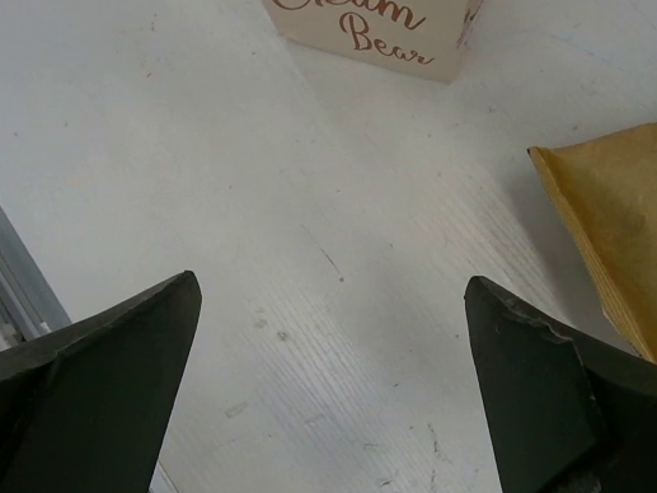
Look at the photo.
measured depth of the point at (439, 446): 10.8 inches
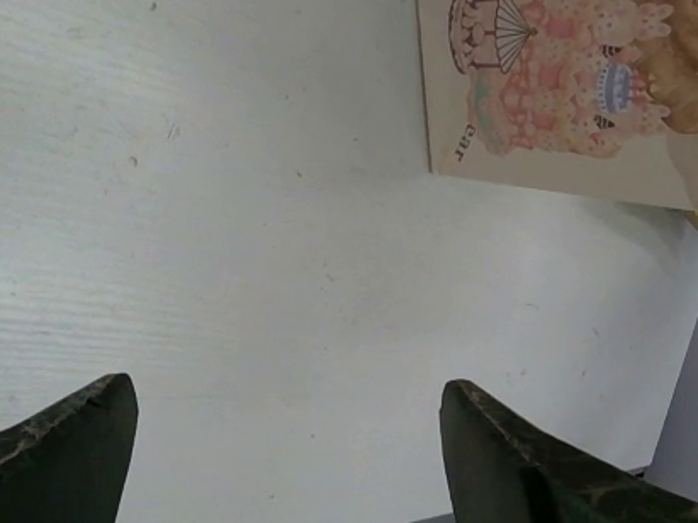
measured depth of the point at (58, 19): 8.7 inches
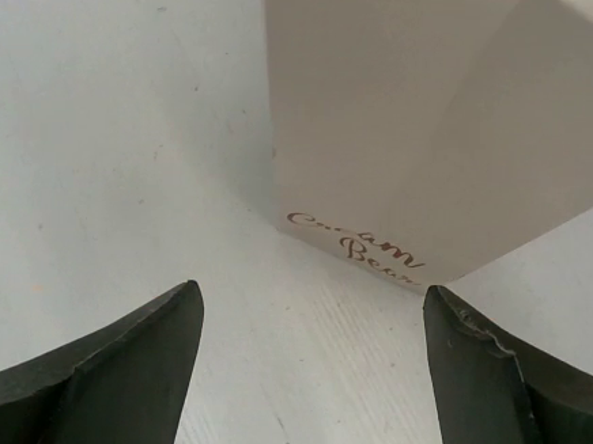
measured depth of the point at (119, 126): 14.8 inches
